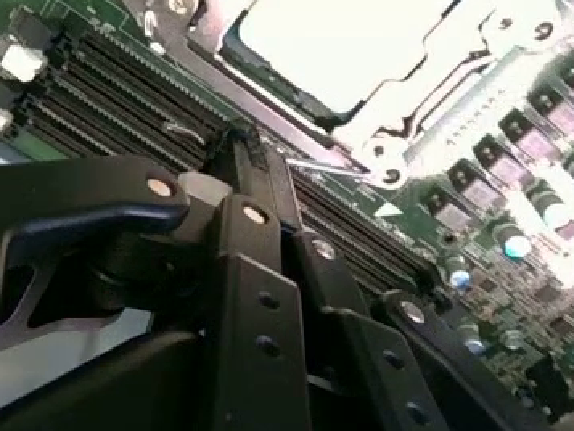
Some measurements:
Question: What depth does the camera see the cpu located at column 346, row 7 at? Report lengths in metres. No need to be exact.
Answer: 0.16

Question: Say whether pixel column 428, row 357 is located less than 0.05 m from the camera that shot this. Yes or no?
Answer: No

